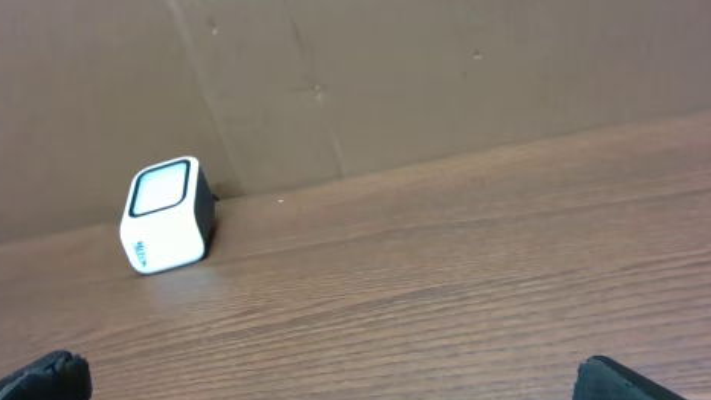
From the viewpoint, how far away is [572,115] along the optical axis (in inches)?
23.07

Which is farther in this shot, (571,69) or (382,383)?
(571,69)

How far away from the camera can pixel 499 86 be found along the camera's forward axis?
0.581 m

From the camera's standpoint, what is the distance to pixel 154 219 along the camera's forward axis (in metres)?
0.544

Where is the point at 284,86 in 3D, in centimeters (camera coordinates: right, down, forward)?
(-8.9, -14.3, 61.9)

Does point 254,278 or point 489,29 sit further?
point 489,29

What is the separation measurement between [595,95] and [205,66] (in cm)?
47.1

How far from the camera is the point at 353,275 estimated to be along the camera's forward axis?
45.5 cm

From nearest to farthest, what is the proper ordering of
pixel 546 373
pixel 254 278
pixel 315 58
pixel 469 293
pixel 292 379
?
pixel 546 373, pixel 292 379, pixel 469 293, pixel 254 278, pixel 315 58

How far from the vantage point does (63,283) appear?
60.9 cm

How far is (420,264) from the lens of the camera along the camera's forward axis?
0.442m

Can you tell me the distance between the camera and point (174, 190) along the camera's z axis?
0.573m

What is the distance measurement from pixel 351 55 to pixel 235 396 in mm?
399

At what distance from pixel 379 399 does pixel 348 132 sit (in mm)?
382

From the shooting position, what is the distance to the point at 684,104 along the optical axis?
0.561m

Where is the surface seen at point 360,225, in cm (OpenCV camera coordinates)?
(0.5, 2.7, 53.5)

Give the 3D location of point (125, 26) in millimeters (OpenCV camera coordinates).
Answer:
(-290, -219, 612)

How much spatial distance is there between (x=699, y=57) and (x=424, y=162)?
0.315 meters

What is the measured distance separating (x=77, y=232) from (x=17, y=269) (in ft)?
0.322

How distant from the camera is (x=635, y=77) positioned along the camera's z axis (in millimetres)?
555

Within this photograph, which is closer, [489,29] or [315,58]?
[489,29]

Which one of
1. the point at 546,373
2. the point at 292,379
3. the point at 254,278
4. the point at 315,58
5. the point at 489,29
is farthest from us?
the point at 315,58

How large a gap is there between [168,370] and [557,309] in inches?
12.13
